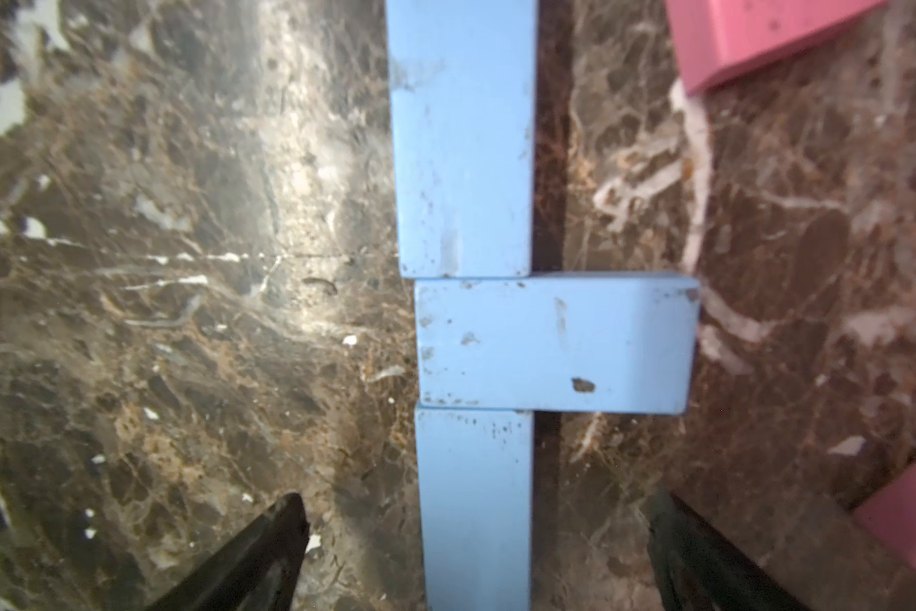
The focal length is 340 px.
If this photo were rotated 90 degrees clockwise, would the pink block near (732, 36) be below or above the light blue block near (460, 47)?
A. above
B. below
B
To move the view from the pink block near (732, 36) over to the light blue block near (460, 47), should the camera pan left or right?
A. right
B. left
B
